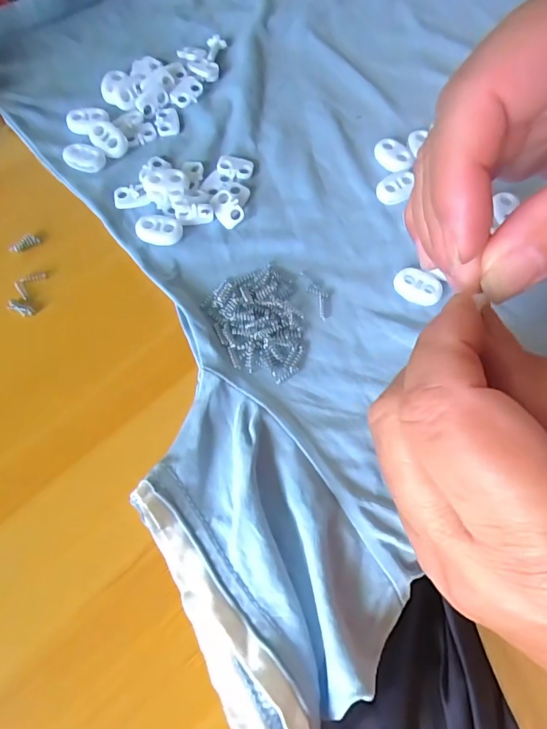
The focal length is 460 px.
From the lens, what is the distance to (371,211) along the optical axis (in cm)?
23.6

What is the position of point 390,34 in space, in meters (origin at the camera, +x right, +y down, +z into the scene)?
(0.072, -0.202, 0.283)

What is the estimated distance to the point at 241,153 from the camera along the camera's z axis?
0.246 meters

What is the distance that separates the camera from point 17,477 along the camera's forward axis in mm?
193

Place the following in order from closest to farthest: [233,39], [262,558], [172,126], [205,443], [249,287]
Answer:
[262,558], [205,443], [249,287], [172,126], [233,39]

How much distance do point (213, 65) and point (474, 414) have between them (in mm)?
260

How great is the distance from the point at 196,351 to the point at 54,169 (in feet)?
0.431

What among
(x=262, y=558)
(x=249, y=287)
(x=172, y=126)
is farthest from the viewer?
(x=172, y=126)

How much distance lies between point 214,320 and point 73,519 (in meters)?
0.102

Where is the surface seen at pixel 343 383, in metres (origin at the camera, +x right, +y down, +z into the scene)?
(0.031, 0.009, 0.204)

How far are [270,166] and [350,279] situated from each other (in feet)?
0.259

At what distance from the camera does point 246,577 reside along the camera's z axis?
171 mm

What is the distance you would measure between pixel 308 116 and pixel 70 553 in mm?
248

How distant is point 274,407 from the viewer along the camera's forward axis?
0.651 ft

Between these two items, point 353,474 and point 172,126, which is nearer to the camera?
point 353,474

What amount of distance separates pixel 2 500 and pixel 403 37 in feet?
1.085

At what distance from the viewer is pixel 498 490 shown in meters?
0.094

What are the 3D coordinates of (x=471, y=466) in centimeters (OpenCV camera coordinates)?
(4.1, 2.1, 9.7)

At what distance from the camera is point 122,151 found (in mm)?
247

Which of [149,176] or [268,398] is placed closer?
[268,398]

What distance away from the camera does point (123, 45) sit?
0.922ft

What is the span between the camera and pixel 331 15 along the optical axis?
0.290m
